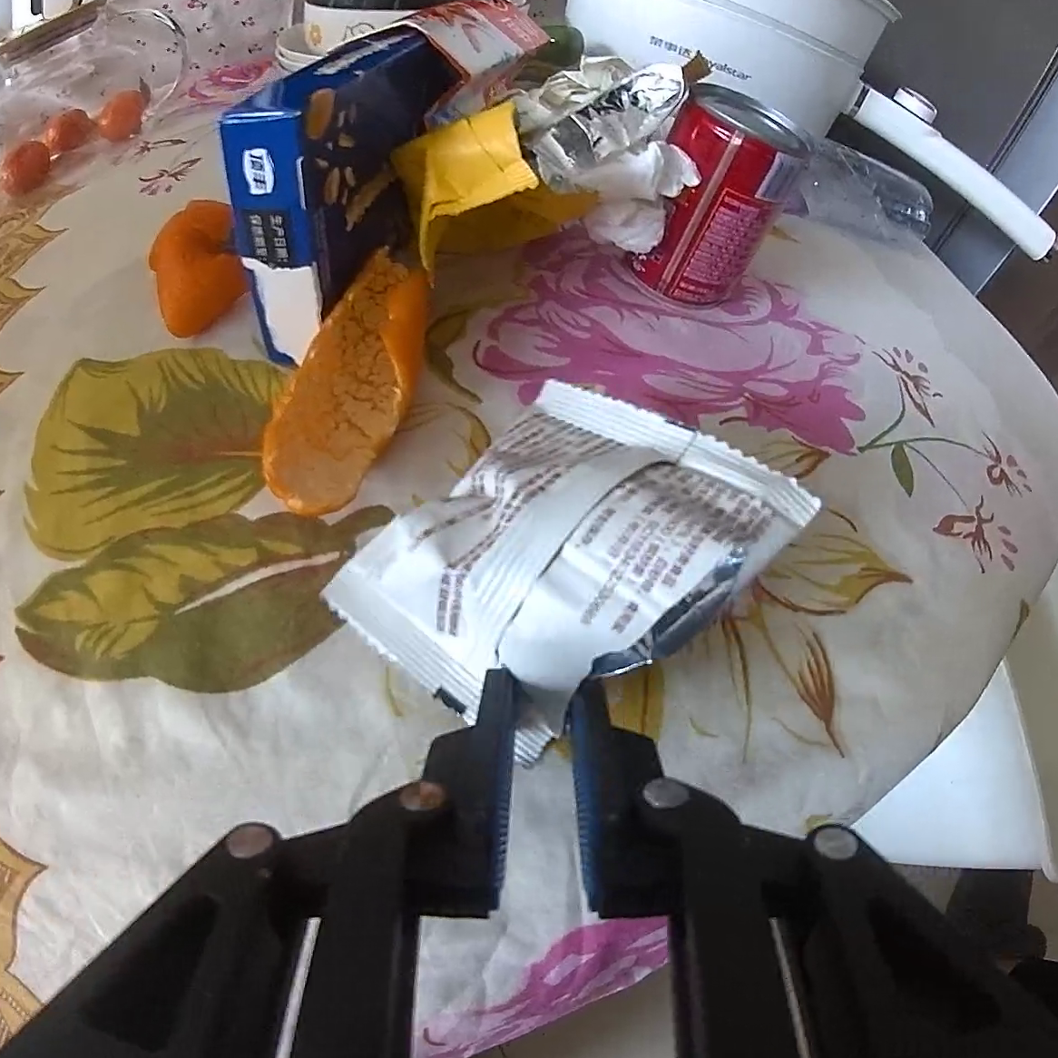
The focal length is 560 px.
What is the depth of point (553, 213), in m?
0.159
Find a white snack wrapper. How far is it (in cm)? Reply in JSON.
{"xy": [575, 545], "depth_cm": 11.5}
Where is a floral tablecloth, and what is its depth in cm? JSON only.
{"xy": [112, 704], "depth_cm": 10.7}
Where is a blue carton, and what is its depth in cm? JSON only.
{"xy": [321, 214], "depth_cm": 11.8}
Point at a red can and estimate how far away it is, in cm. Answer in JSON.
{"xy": [716, 214], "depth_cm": 16.4}
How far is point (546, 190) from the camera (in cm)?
15.3
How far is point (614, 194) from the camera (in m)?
0.160
